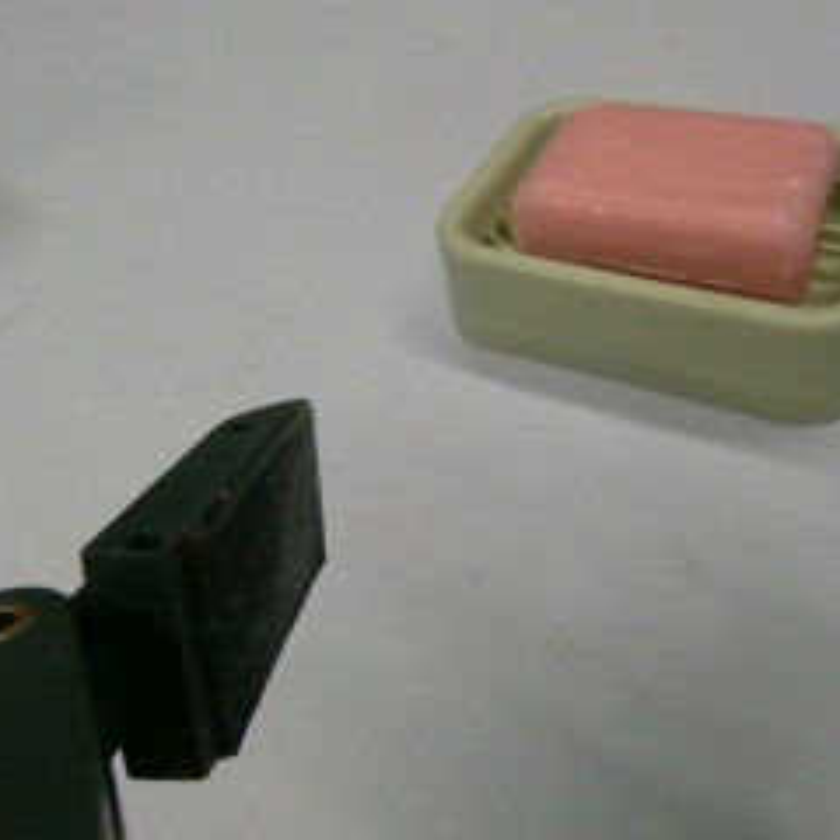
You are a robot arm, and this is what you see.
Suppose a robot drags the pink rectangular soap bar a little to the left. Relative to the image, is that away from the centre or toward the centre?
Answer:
Toward the centre.
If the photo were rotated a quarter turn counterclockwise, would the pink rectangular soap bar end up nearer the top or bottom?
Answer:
Top.
